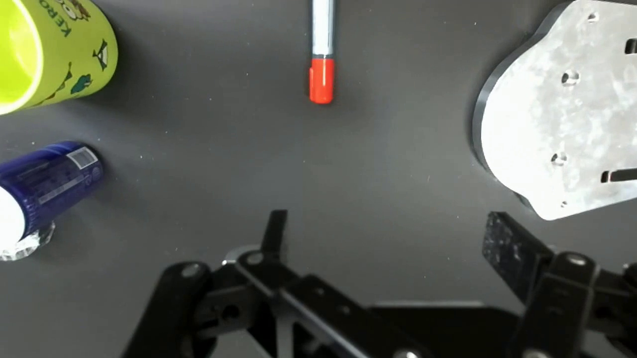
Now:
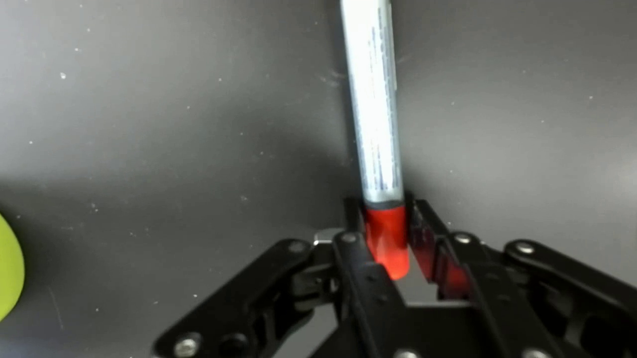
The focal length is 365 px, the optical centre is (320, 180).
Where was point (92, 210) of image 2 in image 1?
[161, 34]
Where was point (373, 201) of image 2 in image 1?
[315, 54]
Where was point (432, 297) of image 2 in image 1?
[344, 128]
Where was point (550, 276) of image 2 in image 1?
on the gripper
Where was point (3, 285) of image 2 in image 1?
[109, 63]
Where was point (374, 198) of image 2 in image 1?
[316, 51]
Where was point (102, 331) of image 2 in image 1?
[153, 111]
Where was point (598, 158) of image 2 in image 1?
[445, 60]
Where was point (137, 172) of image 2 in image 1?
[191, 16]
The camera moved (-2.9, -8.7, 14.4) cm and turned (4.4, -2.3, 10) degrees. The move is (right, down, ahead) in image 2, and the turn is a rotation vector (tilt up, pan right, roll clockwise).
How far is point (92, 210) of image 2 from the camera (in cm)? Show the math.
Match in image 1: (161, 34)
Lens distortion: small
Corrected for the turn = (161, 34) rotated by (-4.4, 2.3, -10) degrees = (162, 95)
Parallax in y = 95 − 210 = -115 px
Pixels from centre = 95 − 180 = -85 px
Depth = (focal length × move down − pixels from centre × move ahead) / parallax = (365 × (-8.7) − (-85) × 14.4) / (-115) = (-3175.5 − (-1224)) / (-115) = -1951.5 / (-115) = 17.0 cm
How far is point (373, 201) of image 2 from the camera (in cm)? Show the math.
Match in image 1: (315, 54)
Lens distortion: small
Corrected for the turn = (315, 54) rotated by (-4.4, 2.3, -10) degrees = (311, 86)
Parallax in y = 86 − 201 = -115 px
Pixels from centre = 86 − 180 = -94 px
Depth = (focal length × move down − pixels from centre × move ahead) / parallax = (365 × (-8.7) − (-94) × 14.4) / (-115) = (-3175.5 − (-1353.6)) / (-115) = -1821.9 / (-115) = 15.8 cm
